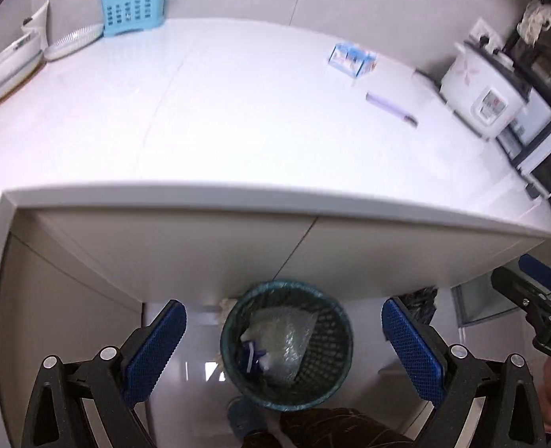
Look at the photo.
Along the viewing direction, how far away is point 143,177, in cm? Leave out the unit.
19.4
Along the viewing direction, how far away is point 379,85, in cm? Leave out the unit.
39.7
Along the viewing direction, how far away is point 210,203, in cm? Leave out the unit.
23.0
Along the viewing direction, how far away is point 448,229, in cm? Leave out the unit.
36.2
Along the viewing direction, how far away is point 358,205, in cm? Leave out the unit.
25.0
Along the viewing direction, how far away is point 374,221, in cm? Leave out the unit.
32.6
